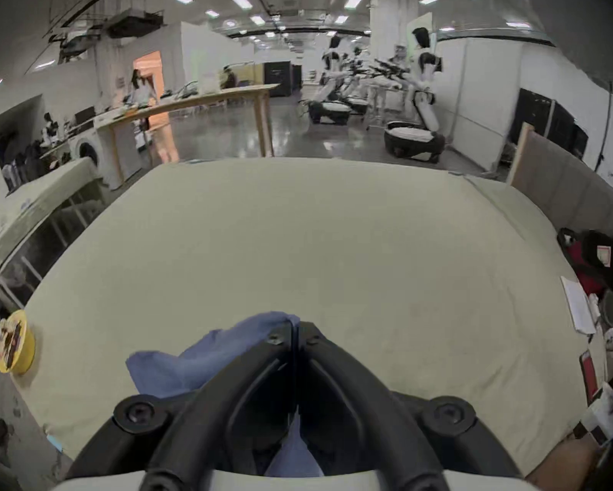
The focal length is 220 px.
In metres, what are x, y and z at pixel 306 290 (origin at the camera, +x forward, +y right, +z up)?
(0.418, 0.001, -0.088)

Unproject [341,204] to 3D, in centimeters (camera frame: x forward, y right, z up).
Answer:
(64.7, 10.6, 12.2)

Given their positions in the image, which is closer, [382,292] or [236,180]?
[382,292]

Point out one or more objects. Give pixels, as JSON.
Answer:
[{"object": "yellow tub", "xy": [15, 342]}]

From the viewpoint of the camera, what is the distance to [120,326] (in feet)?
1.052

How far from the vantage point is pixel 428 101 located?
1828 mm

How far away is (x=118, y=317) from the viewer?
334mm

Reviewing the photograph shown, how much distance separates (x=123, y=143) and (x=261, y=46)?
6.331 meters

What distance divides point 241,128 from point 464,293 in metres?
4.027

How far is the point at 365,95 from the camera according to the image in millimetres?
4060

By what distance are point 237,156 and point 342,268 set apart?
7.588 feet

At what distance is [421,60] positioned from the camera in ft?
4.808

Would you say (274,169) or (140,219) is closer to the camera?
(140,219)

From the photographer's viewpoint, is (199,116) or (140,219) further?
(199,116)

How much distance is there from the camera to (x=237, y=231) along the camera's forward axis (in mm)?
549

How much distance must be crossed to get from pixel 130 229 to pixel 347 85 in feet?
16.380

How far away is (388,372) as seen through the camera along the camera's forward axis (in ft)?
0.979

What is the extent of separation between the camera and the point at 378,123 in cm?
347.2
